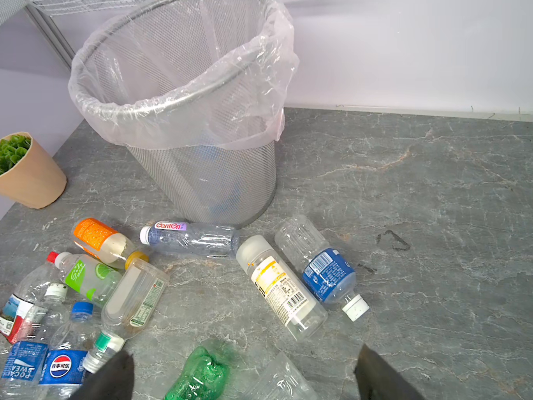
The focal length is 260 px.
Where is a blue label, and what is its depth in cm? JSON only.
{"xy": [327, 268], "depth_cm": 36.6}
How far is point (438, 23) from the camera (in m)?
0.461
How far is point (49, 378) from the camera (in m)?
0.370
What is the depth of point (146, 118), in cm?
26.1
